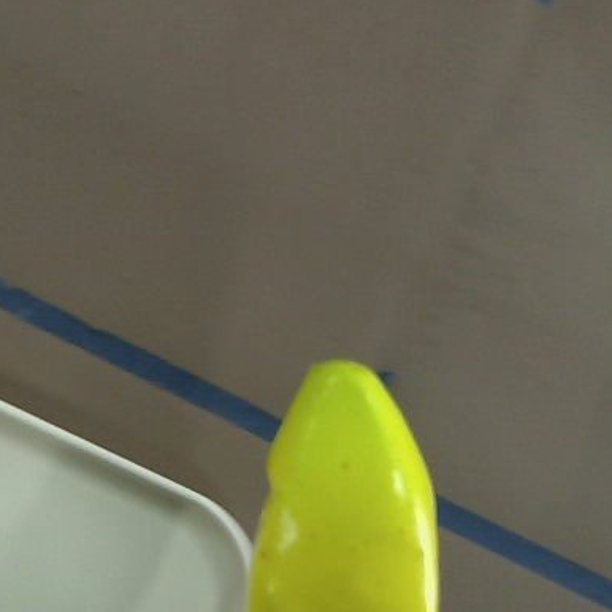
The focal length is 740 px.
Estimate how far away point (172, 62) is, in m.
0.293
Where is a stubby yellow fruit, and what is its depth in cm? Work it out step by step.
Pixel: (343, 592)
Edge pixels: (260, 526), (435, 526)
Apparent span = 435 - 260 = 175 px
Physical span: about 3.1 cm
Depth = focal length * physical span / apparent span = 740 * 3.1 / 175 = 13.1 cm
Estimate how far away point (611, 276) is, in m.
0.307
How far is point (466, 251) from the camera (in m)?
0.301
